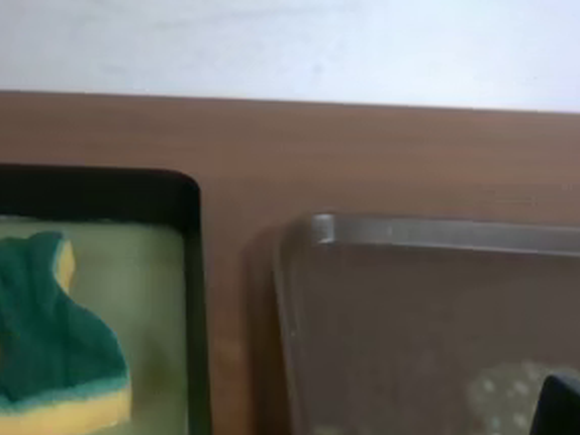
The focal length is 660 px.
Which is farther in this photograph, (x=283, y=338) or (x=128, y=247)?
(x=128, y=247)

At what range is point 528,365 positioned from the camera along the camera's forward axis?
36.6 cm

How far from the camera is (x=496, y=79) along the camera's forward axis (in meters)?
0.663

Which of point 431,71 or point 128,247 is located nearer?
point 128,247

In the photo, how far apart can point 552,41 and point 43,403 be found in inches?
22.66

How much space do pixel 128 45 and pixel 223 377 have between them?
0.366 m

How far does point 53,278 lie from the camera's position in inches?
12.66

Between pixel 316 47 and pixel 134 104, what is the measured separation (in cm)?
17.8

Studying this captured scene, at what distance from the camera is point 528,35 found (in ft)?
2.105

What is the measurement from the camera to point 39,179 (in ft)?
1.319

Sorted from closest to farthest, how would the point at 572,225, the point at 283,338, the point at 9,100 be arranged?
the point at 283,338, the point at 572,225, the point at 9,100

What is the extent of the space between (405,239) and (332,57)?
0.796 feet

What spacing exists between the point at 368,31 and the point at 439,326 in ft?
1.079

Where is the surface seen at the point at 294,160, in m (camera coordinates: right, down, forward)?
(0.002, -0.046, 0.534)

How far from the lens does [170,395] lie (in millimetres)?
309

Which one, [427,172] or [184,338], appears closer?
[184,338]

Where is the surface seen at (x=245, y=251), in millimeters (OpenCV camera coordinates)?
(-30, 22, 423)

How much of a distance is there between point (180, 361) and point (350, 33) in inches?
15.31

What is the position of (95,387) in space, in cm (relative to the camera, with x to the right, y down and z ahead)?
(-8.2, 7.2, 27.3)

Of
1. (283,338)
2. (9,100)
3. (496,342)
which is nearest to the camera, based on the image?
(283,338)

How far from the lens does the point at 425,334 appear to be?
37.5cm

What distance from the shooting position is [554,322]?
399mm

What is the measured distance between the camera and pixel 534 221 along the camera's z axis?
0.499 meters
